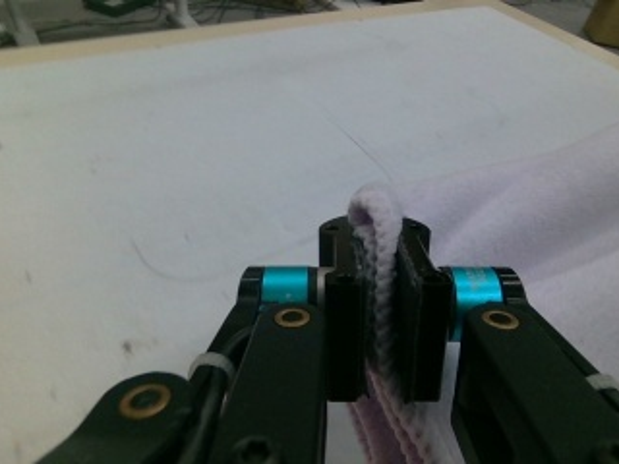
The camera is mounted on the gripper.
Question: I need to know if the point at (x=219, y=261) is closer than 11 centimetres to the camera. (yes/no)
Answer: no

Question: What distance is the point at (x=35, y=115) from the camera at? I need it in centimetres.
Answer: 26.0 centimetres

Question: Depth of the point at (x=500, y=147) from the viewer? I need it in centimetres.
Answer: 28.4 centimetres

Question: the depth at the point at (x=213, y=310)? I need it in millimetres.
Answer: 177 millimetres

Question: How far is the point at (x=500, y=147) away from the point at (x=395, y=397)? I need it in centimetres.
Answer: 24.6 centimetres

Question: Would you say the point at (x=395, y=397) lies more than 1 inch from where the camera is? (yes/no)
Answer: yes

